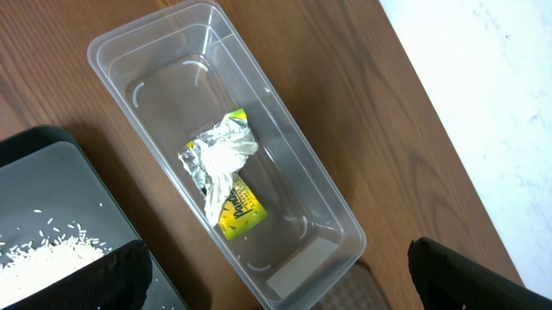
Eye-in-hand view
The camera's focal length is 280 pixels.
> What distance separates the spot at pixel column 357, row 235 from the camera?
about 0.312 meters
> What distance separates the spot at pixel column 174, row 93 from the camera?
about 0.349 meters
> What distance separates the spot at pixel column 264, row 252 from the camera?
about 0.372 meters
> What distance separates the spot at pixel column 504, row 258 from the camera?
about 0.536 meters
> What distance separates the spot at pixel column 224, row 127 from the camera?
about 0.331 meters
> What distance separates the spot at pixel column 161, row 53 from the camera?
about 0.319 meters
